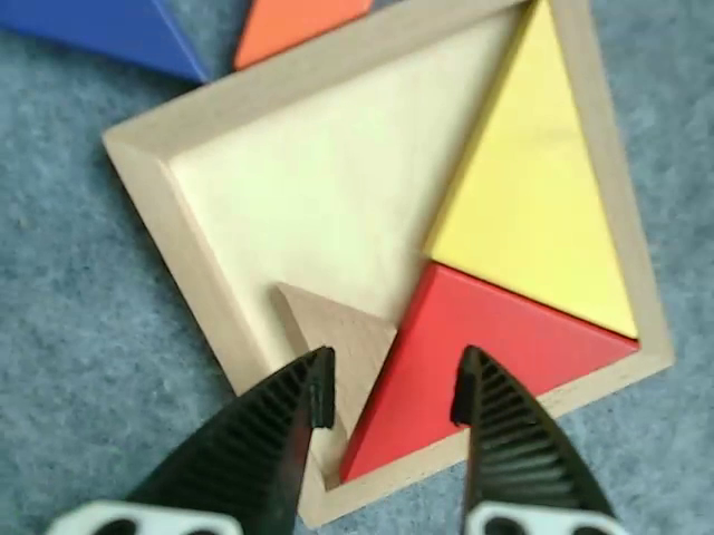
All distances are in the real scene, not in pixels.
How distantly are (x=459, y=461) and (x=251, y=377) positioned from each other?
72 millimetres

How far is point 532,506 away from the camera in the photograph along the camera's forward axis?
0.077 m

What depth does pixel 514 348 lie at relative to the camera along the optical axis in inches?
5.61

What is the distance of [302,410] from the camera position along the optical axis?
0.338 feet

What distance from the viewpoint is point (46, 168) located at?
0.128m

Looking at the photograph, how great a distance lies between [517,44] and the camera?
0.413ft

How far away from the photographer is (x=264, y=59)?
12.0cm

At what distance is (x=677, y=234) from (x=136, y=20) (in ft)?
0.514

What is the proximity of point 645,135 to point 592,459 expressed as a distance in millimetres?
103

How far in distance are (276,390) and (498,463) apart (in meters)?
0.046

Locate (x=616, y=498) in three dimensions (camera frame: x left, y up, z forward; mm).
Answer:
(-83, -78, 170)

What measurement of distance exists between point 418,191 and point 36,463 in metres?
0.133

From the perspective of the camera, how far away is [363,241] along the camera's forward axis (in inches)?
5.45

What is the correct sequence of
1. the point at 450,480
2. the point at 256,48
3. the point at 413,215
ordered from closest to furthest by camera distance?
the point at 256,48 < the point at 413,215 < the point at 450,480

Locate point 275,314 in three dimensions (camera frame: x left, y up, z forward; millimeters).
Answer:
(26, -13, 140)

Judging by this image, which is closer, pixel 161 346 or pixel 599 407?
pixel 161 346

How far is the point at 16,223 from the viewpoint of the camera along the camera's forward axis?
0.130 metres

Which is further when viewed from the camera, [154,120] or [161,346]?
[161,346]

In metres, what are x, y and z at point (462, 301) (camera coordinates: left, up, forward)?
(-0.025, -0.009, 0.137)

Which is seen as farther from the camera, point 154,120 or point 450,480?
point 450,480

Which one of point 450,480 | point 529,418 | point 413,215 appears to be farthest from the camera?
point 450,480

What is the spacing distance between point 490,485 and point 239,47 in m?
0.107

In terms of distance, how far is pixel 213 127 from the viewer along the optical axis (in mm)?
122
